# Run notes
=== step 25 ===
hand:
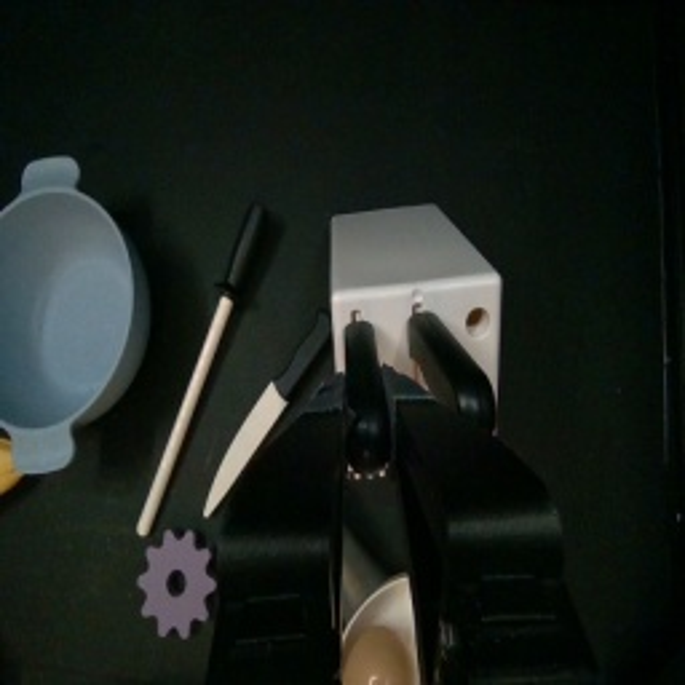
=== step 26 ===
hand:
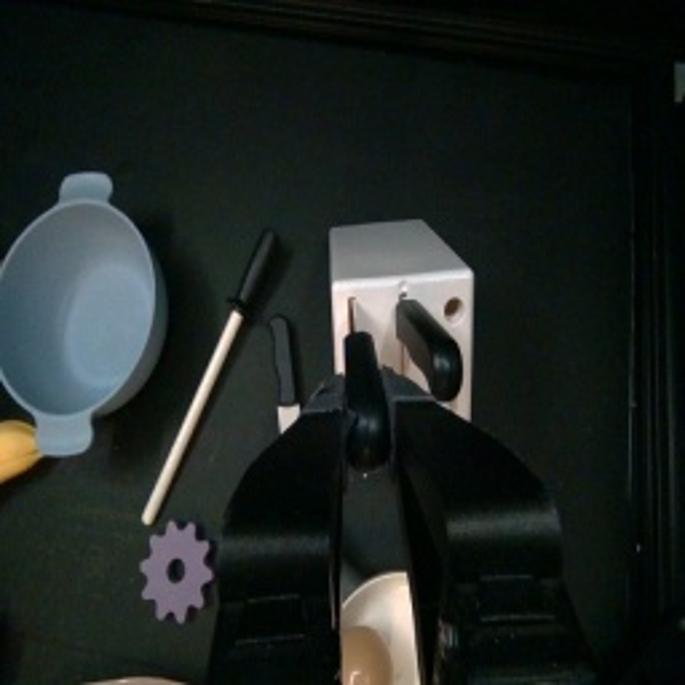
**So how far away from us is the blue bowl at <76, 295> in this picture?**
0.365 metres.

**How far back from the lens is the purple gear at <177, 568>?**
0.323 metres.

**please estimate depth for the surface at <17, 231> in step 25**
0.308 metres.

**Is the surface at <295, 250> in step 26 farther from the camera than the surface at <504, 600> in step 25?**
Yes.

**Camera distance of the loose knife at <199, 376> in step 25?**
0.309 metres.

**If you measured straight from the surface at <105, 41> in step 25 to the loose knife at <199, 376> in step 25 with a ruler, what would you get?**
0.252 metres.

